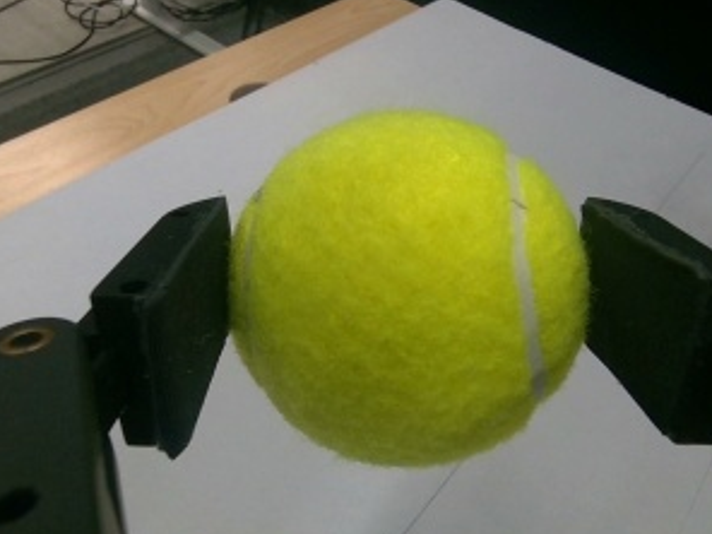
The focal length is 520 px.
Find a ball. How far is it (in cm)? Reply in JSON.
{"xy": [407, 285], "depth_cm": 6.6}
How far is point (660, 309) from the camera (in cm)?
8.3
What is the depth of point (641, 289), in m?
0.09
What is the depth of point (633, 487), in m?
0.25
